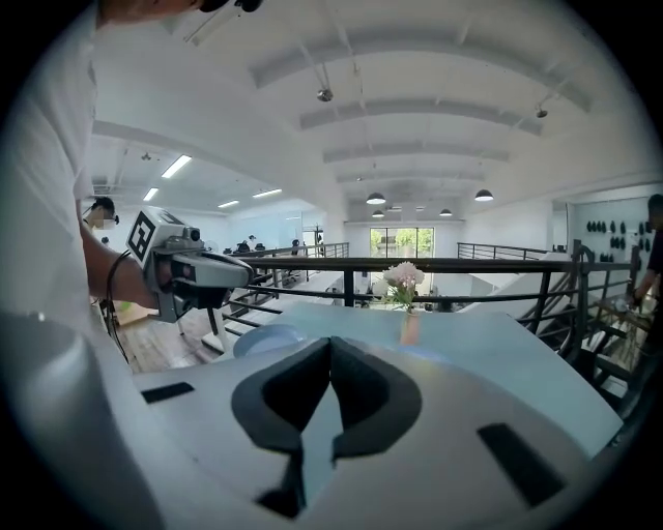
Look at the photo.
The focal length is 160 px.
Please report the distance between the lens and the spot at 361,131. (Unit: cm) Approximately 308.6cm
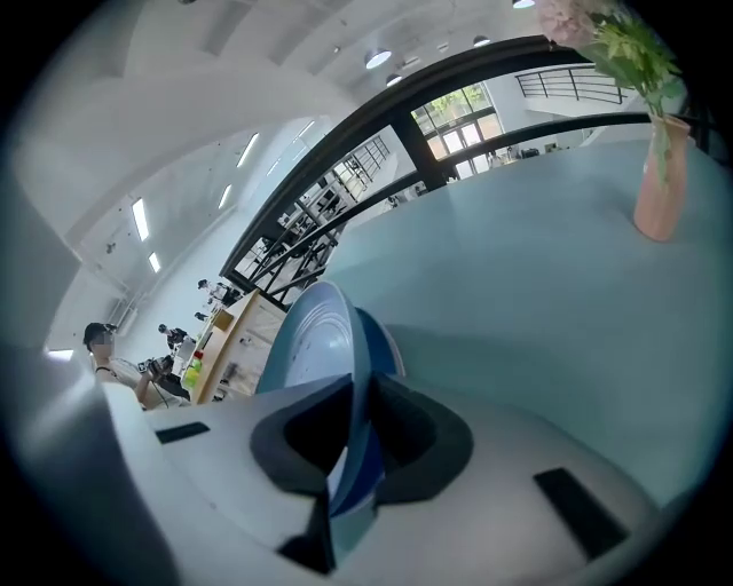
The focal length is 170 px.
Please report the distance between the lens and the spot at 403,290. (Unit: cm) Approximately 23.9cm
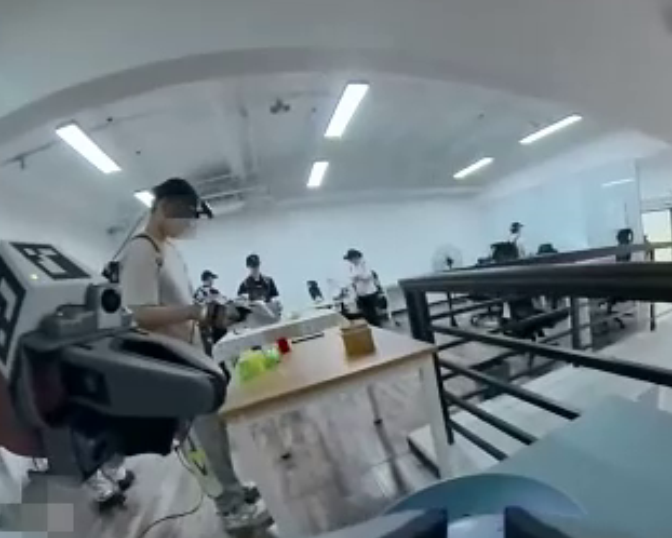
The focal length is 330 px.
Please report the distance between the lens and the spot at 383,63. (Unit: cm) Approximately 171.3cm
